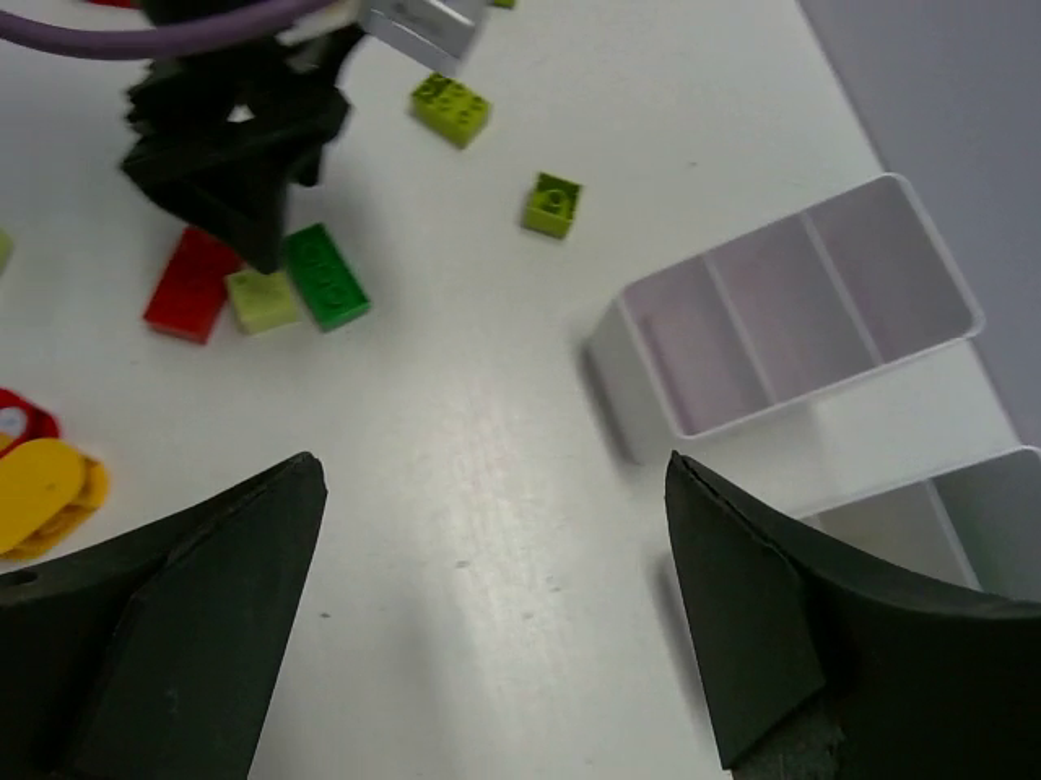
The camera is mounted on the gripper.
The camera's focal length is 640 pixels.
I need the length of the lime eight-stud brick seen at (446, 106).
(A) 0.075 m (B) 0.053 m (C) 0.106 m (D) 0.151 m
B
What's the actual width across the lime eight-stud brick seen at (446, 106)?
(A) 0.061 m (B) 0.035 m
B
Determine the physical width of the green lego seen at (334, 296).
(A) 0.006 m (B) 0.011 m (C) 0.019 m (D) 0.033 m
D
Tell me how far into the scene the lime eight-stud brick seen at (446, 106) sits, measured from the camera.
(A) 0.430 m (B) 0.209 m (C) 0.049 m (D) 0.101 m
A
